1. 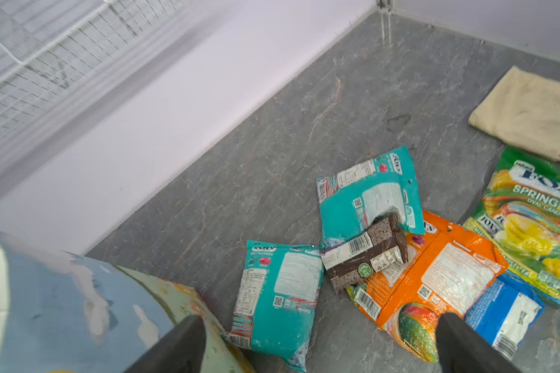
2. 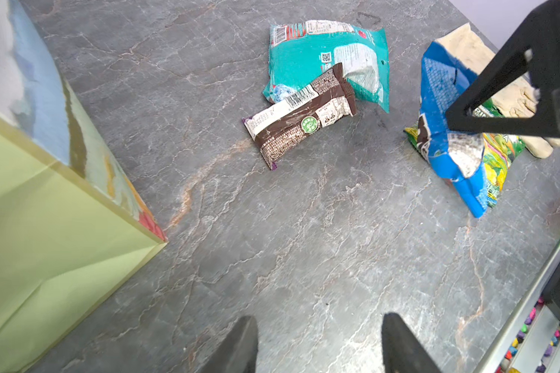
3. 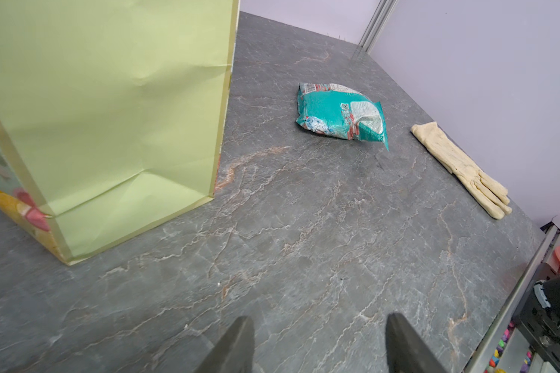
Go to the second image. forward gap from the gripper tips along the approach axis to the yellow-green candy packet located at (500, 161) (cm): 22.7
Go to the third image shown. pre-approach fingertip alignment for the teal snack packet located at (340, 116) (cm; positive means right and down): 4.3, -0.5
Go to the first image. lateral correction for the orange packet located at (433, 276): right
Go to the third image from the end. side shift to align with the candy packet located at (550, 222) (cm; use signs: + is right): 26.8
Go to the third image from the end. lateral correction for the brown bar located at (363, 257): right
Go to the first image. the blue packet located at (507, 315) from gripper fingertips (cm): 28.5
